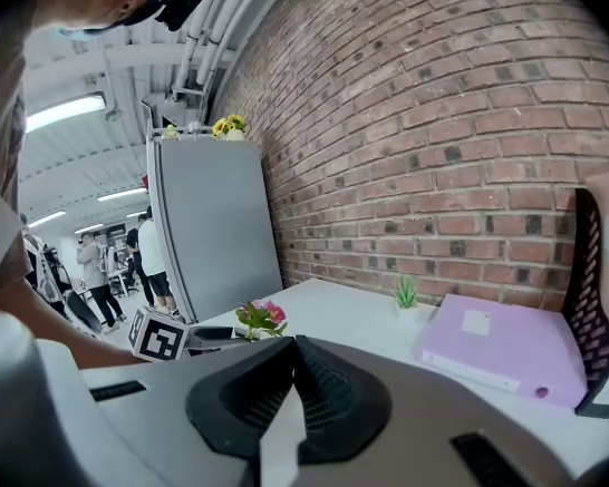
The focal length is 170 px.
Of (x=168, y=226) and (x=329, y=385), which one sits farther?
(x=168, y=226)

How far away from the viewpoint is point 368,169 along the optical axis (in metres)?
0.504

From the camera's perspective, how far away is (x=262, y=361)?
71 mm

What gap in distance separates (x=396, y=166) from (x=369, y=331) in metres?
0.459

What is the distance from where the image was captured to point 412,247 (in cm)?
44.9

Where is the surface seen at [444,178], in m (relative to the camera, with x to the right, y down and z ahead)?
(0.354, -0.168, 0.345)

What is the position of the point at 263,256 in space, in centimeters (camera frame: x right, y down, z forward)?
(-21.9, 7.1, 88.1)

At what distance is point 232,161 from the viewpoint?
759mm

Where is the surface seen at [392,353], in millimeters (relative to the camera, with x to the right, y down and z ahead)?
(185, 226, 285)

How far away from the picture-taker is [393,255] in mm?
501

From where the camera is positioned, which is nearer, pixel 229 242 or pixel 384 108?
pixel 384 108

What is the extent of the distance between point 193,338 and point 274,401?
8.76 inches

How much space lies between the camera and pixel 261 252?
870mm

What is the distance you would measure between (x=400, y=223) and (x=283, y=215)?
614 millimetres

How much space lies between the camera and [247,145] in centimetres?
80.5

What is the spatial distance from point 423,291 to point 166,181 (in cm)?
104.3

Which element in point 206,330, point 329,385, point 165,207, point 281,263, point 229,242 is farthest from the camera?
point 281,263

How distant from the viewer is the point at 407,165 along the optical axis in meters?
0.410

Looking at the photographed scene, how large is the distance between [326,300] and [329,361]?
21.12 inches

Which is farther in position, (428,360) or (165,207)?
(165,207)

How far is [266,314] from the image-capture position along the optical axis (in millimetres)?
315

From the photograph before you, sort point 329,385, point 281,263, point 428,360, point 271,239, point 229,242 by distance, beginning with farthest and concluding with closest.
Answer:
point 281,263 > point 271,239 > point 229,242 > point 428,360 > point 329,385

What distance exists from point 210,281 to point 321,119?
2.775ft
